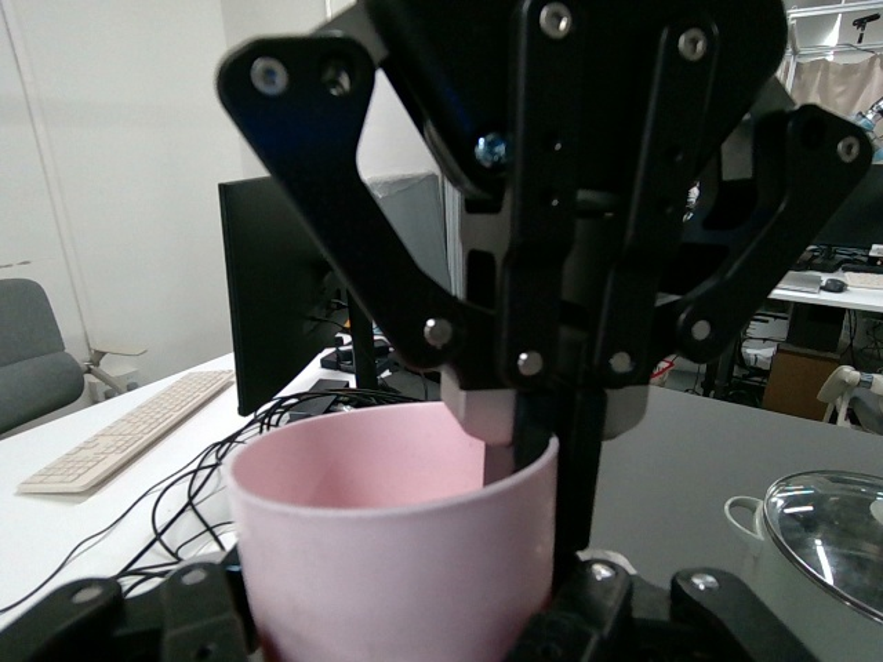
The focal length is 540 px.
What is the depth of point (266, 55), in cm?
7.9
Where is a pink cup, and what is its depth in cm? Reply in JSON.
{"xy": [398, 556], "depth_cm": 8.4}
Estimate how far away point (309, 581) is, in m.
0.09
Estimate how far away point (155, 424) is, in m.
1.00
